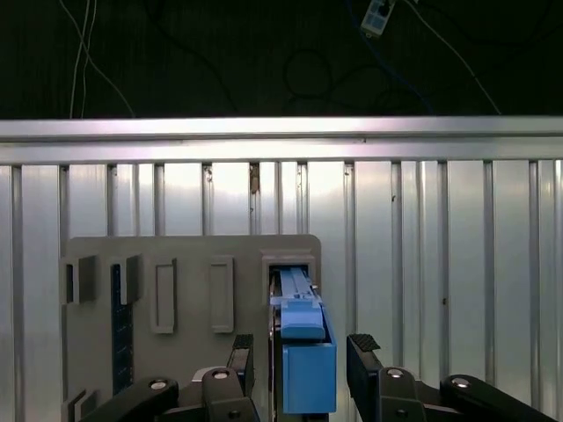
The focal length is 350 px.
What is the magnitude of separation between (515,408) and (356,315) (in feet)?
0.66

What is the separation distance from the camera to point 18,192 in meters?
0.29

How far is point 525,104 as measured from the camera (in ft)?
3.74

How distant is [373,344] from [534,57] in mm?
1406

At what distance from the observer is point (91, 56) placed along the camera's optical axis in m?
1.13

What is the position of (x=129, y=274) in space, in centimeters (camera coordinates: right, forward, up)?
(-11.5, 26.7, -4.6)

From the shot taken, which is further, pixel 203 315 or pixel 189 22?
pixel 189 22

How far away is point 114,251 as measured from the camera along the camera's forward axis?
0.28 metres

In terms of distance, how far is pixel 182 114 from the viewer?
112.7 centimetres

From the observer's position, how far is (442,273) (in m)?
0.30

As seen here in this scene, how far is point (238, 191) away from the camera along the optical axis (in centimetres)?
29.4

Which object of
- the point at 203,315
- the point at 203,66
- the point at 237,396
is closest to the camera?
the point at 237,396

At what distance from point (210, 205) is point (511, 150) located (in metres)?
0.26

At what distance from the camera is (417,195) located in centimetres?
29.7

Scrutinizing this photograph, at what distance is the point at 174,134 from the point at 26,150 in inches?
4.95

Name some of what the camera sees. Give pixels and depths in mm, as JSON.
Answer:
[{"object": "disk", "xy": [307, 368], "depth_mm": 133}]

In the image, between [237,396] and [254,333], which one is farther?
[254,333]

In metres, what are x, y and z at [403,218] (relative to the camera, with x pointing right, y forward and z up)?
(0.105, 0.296, -0.003)
